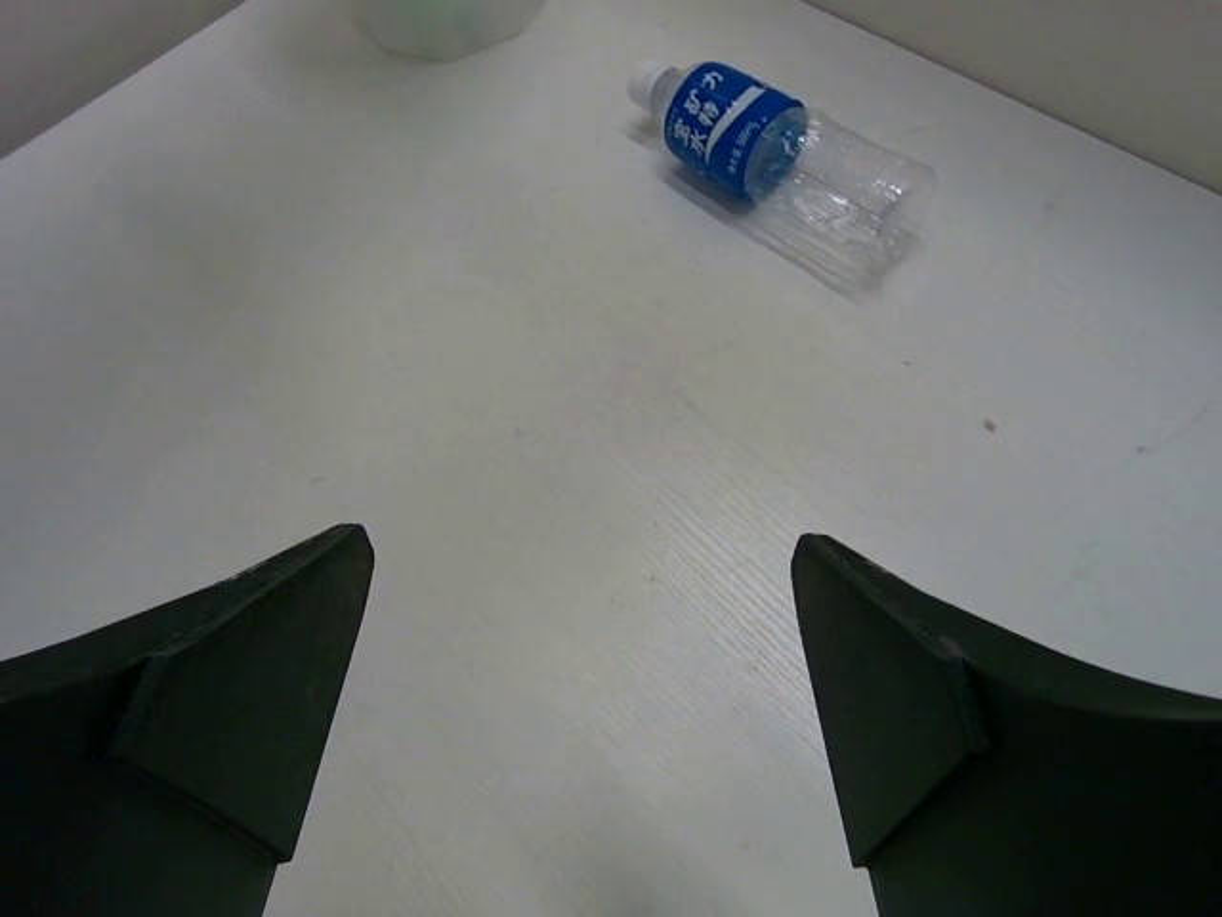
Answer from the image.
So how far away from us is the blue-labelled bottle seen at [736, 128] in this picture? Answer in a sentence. The blue-labelled bottle seen at [736, 128] appears at a camera distance of 43.5 cm.
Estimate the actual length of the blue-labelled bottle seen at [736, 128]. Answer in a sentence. Measured end to end, the blue-labelled bottle seen at [736, 128] is approximately 12.1 cm.
